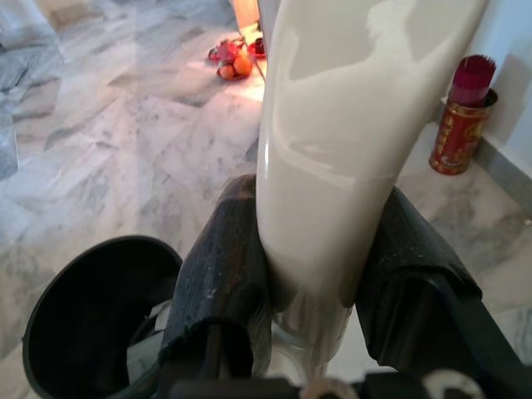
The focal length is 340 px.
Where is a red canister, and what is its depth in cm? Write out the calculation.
Location: (462, 124)
Edges: (441, 120), (480, 137)
Apparent span = sqrt((480 - 441)^2 + (137 - 120)^2) = 43 px
Physical span ≈ 10.4 cm
Depth = focal length * physical span / apparent span = 340 * 10.4 / 43 = 82.2 cm
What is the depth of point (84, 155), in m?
1.264
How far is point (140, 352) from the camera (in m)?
0.741
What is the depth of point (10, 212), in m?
1.134
